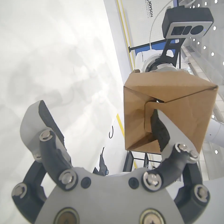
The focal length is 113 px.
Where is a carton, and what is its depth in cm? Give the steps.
Position in the image: (179, 109)
Edges: (124, 112), (212, 111)
Size in the image = √((212 - 124)² + (112 - 111)²) = 88 px
True size ≈ 8.7 cm
Depth = focal length × true size / size in the image = 113 × 8.7 / 88 = 11.2 cm
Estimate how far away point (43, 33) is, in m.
0.217
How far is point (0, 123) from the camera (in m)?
0.151
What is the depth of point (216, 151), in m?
4.279
